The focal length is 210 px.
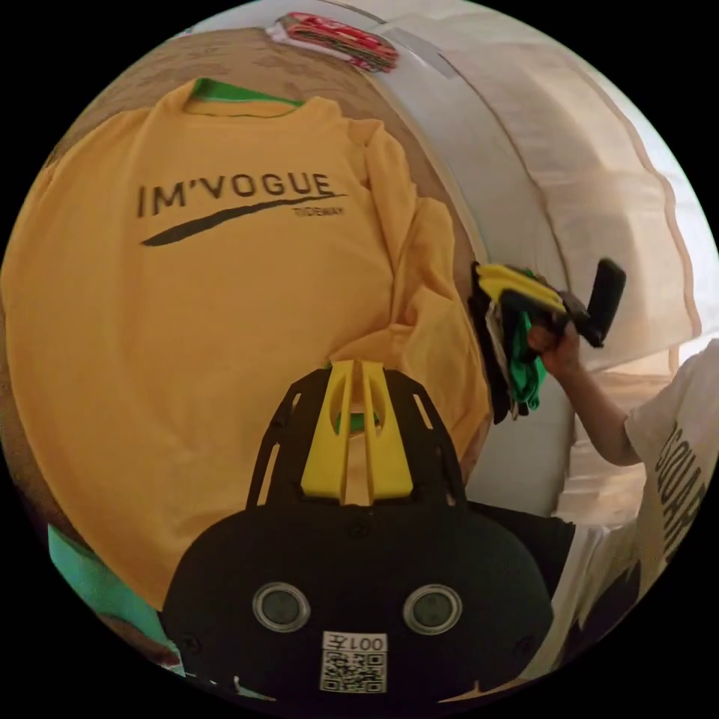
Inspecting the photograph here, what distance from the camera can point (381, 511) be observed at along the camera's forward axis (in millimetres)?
51

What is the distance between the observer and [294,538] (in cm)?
4.3

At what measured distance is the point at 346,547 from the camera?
0.139ft
